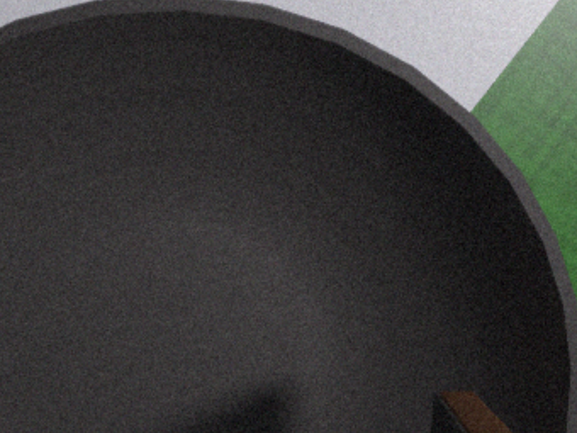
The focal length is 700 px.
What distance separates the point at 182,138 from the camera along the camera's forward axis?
167 mm

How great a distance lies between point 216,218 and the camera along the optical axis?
179 mm

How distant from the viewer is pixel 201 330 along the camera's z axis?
0.185 m

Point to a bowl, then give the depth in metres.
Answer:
(168, 328), 0.183 metres

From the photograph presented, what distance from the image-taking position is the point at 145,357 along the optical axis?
184 mm

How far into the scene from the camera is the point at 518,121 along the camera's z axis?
0.627 ft

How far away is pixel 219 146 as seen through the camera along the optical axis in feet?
0.557

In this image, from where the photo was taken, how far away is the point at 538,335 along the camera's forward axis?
16.9 cm

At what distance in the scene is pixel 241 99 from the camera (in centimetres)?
16.0
